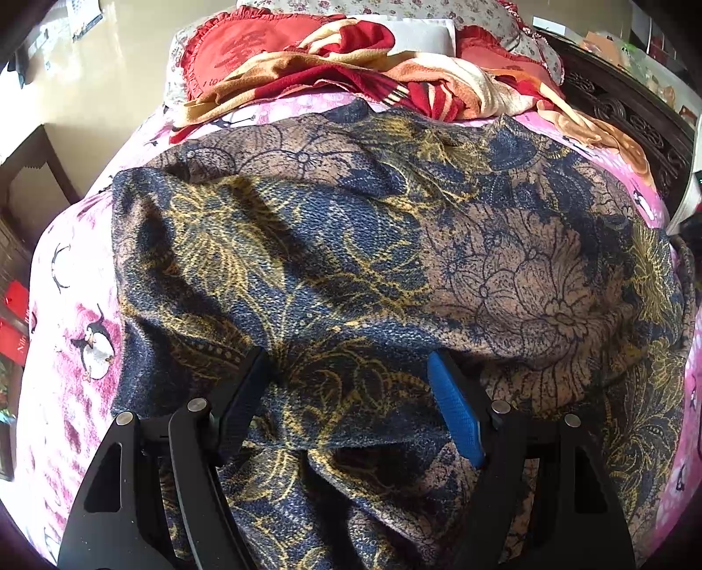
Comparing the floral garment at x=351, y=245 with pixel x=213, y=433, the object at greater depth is the floral garment at x=351, y=245.
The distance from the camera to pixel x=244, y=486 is 93 mm.
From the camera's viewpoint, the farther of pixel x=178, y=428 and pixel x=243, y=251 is pixel x=243, y=251.
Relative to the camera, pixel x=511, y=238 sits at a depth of 127 mm.
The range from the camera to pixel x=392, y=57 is 208 mm.
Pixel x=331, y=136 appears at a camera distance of 138 mm.
